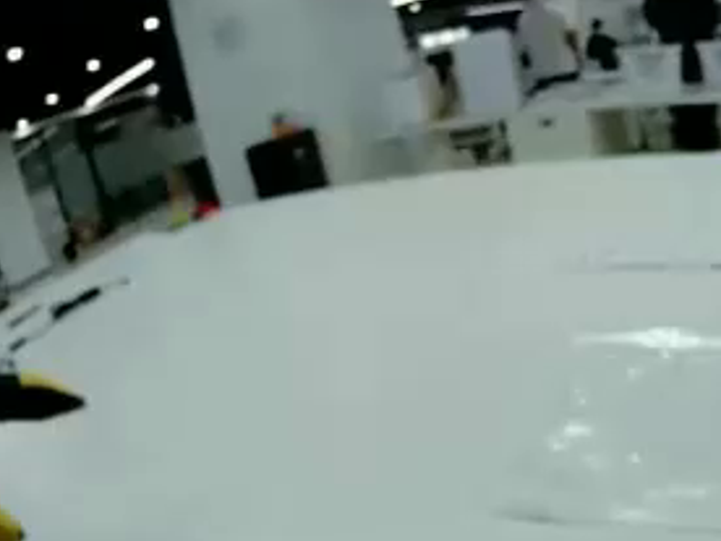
How far is point <296, 152> from me, looking through this camera?
2645 mm.
what depth is point <495, 215> at
877 mm.
From where this photo was taken, how far away is the bag at pixel <656, 424>?
314 mm.
I'm wondering how far the bag at pixel <656, 424> is from point <586, 461>.
58 mm.
Quick one: depth of point <505, 510>?
289 mm.
